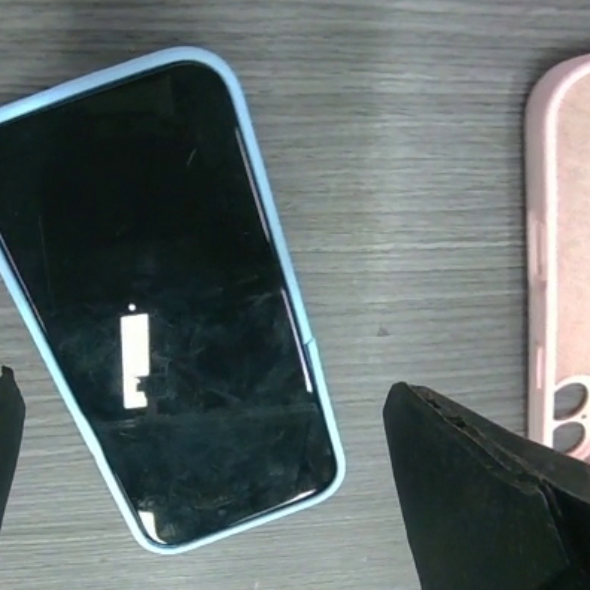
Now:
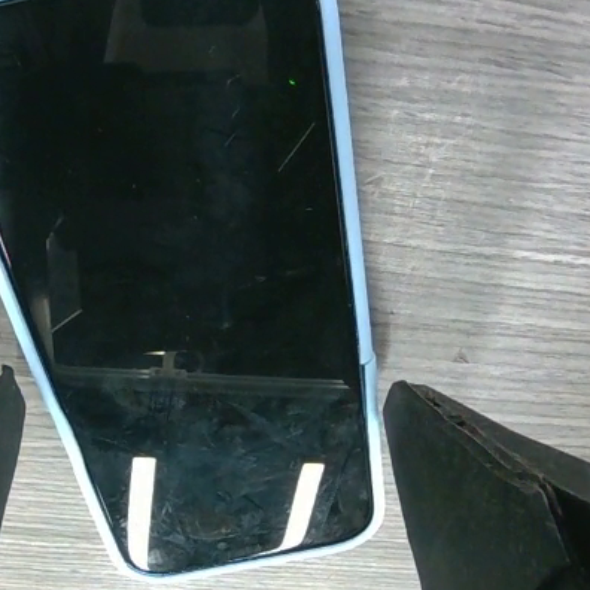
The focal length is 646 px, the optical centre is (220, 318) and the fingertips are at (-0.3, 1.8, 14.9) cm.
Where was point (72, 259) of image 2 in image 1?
[78, 293]
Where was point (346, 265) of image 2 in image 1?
[281, 272]
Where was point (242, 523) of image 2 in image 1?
[235, 490]
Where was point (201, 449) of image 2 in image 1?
[194, 430]
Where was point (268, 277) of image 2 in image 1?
[225, 287]
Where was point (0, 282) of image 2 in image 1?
[27, 317]
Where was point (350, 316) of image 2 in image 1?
[291, 310]
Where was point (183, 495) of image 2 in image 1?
[185, 471]
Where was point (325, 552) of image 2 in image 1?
[303, 506]
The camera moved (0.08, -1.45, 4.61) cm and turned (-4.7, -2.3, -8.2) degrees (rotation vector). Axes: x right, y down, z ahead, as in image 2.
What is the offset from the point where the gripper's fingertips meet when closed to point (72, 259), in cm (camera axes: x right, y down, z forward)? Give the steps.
In image 1: (78, 293)
Lens distortion: small
Without the rotation = (78, 293) rotated by (4.7, 2.3, 8.2) degrees = (113, 222)
Disparity in x = 113 - 72 = 41 px
Pixels from centre = 113 - 220 = -107 px
Depth = (focal length * move right - pixels from centre * move ahead) / disparity = (646 * 0.08 - (-107) * 4.61) / 41 = (51.68 - (-493.27)) / 41 = 544.95 / 41 = 13.3 cm
Right of the camera = (x - centre x) * depth / focal length = (72 - 220) * 13.3 / 646 = -3.0 cm
Down from the camera = (y - centre y) * depth / focal length = (259 - 318) * 13.3 / 646 = -1.2 cm
Offset = (right, down, depth) - fingertips = (-3.0, -1.2, 13.3) - (-0.3, 1.8, 14.9) = (-2.7, -3.0, -1.6) cm
Between the fingers? no
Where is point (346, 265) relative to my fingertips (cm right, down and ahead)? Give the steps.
In image 1: (281, 272)
Lens distortion: small
Without the rotation = (281, 272) rotated by (4.7, 2.3, 8.2) degrees = (318, 229)
Disparity in y = 229 - 265 = -36 px
Pixels from centre = 229 - 318 = -89 px
Depth = (focal length * move down - pixels from centre * move ahead) / disparity = (646 * (-1.45) - (-89) * 4.61) / (-36) = (-936.7 - (-410.29)) / (-36) = -526.41 / (-36) = 14.6 cm
Right of the camera = (x - centre x) * depth / focal length = (346 - 220) * 14.6 / 646 = 2.8 cm
Down from the camera = (y - centre y) * depth / focal length = (265 - 318) * 14.6 / 646 = -1.2 cm
Offset = (right, down, depth) - fingertips = (2.8, -1.2, 14.6) - (-0.3, 1.8, 14.9) = (3.1, -3.0, -0.3) cm
Between the fingers? no
